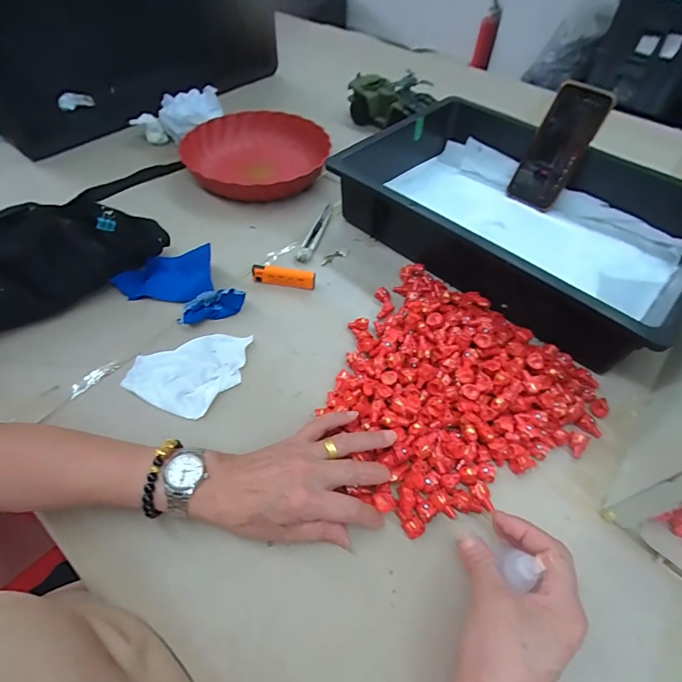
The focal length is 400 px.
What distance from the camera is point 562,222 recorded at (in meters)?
0.607

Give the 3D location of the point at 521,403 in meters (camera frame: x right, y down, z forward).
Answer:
(0.183, 0.063, 0.404)

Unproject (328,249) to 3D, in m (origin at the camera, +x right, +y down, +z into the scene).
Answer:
(-0.017, -0.130, 0.564)

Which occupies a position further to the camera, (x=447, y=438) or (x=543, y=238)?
(x=543, y=238)

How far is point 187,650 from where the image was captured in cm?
29.7

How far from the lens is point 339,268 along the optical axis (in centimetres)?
55.5

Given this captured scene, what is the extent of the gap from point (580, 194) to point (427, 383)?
43.0 cm

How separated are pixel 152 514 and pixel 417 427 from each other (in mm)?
238

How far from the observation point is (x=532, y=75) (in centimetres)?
203.7

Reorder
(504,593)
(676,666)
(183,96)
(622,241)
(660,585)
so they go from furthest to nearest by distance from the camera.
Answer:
(183,96) > (622,241) > (660,585) > (676,666) > (504,593)

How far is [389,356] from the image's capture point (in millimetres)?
428

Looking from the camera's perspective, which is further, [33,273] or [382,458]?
[33,273]

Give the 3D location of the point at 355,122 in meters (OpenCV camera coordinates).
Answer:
(0.030, -0.446, 0.815)

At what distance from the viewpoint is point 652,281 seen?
0.532 meters

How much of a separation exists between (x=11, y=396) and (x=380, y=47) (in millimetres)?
1123

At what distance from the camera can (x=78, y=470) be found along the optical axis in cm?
31.3

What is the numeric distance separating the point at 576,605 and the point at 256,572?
231mm

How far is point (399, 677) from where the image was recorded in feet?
0.928

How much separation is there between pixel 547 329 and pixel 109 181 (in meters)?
0.689

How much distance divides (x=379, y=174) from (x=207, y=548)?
54.9 centimetres

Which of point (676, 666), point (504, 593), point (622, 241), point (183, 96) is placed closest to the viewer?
point (504, 593)

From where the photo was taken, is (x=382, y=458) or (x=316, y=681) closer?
(x=316, y=681)

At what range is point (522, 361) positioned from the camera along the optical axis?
1.405ft
